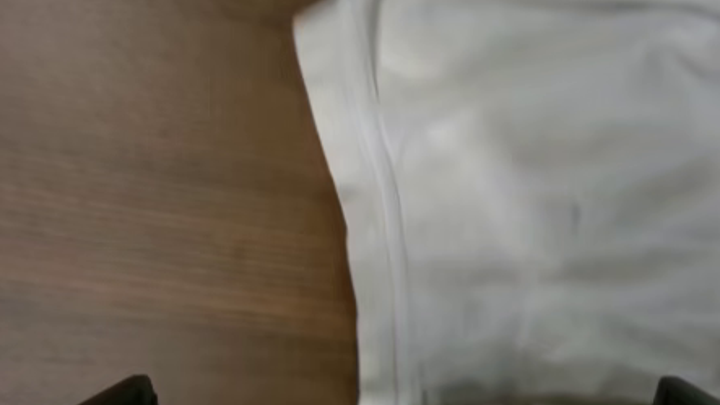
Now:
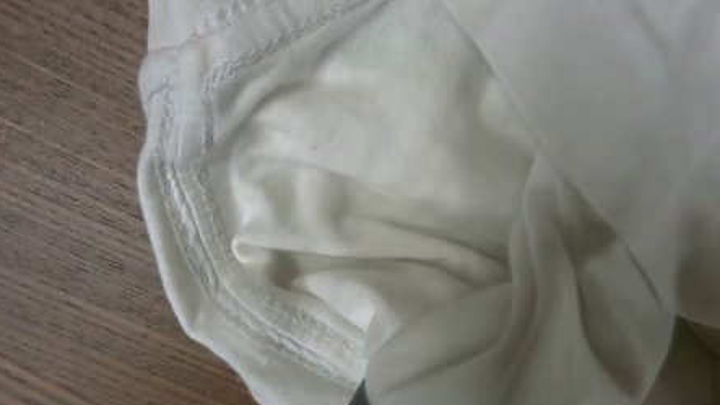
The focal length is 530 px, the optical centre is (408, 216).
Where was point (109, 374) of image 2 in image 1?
out of view
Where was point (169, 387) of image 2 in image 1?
out of view
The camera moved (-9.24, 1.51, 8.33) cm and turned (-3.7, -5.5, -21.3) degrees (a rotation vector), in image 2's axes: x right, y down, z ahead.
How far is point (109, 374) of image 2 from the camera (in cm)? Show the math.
Match in image 1: out of view, so can't triangulate
Depth by eye ~ 13.4 cm
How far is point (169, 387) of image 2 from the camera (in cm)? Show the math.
Match in image 1: out of view, so can't triangulate
Depth by eye ~ 13.4 cm
